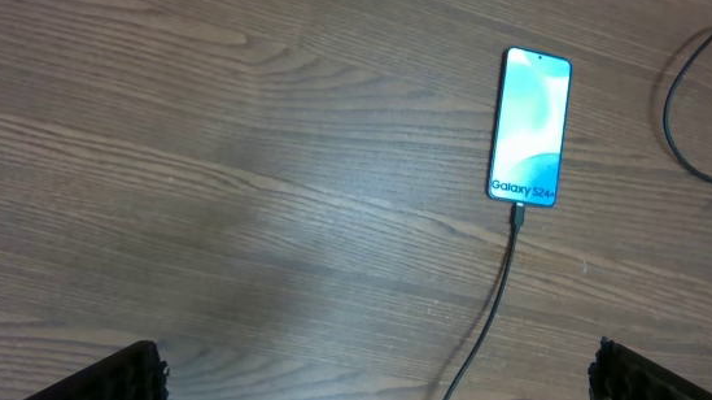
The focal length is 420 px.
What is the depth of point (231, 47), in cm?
38.4
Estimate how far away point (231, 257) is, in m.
0.381
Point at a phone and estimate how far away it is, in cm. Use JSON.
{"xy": [525, 164], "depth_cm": 42.8}
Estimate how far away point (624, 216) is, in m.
0.460
